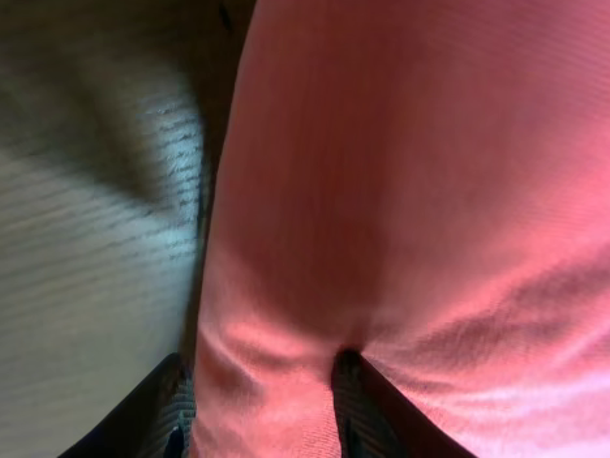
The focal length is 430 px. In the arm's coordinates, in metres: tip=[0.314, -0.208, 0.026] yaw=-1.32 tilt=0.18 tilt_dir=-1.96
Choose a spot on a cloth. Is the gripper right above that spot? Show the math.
Cloth: pixel (445, 222)
Where the gripper would land: (250, 320)
Error right in the image ≈ 0.049 m
Error up in the image ≈ 0.025 m
Image right, in the arm's axes = (cos(yaw), sin(yaw)) = (cos(-1.32), sin(-1.32)) = (0.248, -0.969)
Image up, in the arm's axes = (-sin(yaw), cos(yaw)) = (0.969, 0.248)
Move = error right * image right + error up * image up = 0.049 * (0.248, -0.969) + 0.025 * (0.969, 0.248) = (0.036, -0.041) m
New position = tip + move = (0.314, -0.208) + (0.036, -0.041) = (0.350, -0.249) m
Distance to move = sqrt(0.036^2 + (-0.041)^2) = 0.055 m
Lined up (within 0.02 m)? 0.055 >= 0.02, so no
